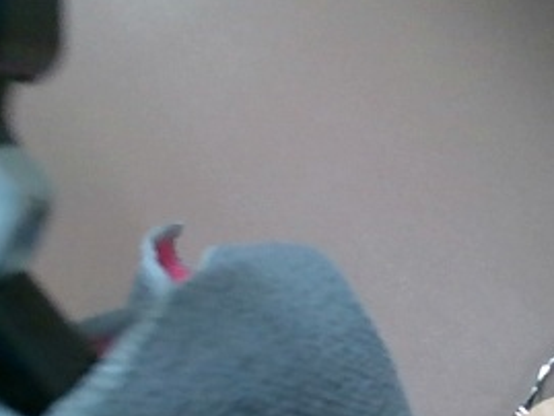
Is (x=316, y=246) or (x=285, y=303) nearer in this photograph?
(x=285, y=303)

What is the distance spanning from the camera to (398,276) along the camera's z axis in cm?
52.8

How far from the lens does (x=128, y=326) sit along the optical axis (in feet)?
0.419

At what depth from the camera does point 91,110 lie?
2.149 ft

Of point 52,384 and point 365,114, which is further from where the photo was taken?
point 365,114

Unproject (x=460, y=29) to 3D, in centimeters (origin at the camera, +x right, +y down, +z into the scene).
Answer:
(13.6, -13.1, 61.2)

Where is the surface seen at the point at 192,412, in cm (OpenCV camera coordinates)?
(-1.2, 3.0, 11.4)

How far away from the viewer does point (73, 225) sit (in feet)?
1.986

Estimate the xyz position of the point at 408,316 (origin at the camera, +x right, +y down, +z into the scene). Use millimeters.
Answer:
(85, 71, 514)

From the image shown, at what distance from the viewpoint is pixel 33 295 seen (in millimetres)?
113

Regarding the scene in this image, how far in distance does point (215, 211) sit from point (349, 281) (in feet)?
0.379

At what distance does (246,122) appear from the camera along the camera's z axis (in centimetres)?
61.5

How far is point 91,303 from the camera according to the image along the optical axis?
56.9cm

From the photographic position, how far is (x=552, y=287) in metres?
0.502

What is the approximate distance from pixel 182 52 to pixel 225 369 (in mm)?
565

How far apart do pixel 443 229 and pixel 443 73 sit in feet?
0.419

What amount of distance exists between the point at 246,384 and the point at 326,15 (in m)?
0.556

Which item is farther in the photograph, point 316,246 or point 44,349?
point 316,246

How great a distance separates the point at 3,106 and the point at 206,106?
525 mm

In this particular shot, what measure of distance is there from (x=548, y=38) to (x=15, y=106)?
0.425m

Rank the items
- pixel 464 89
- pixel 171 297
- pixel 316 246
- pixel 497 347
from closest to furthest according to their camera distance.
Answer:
pixel 171 297, pixel 497 347, pixel 316 246, pixel 464 89

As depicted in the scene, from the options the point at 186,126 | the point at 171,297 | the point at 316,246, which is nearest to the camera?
the point at 171,297

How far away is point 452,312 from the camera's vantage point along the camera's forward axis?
0.509 metres
